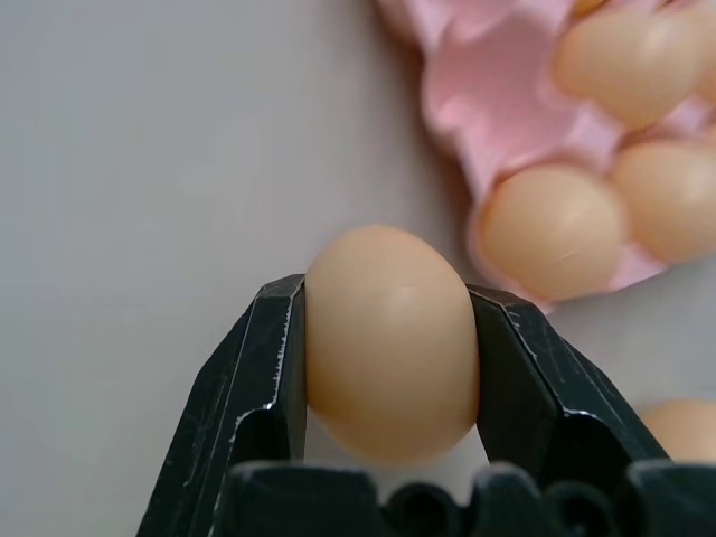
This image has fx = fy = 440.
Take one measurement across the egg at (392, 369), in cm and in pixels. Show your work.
True size ≈ 4.7 cm
Endpoints: (387, 227), (396, 462)
Size in pixels = √((396 - 387)² + (462 - 227)²) = 235 px
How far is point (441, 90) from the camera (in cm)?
13.9
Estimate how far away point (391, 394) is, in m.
0.079
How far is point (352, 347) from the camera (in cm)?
8.1
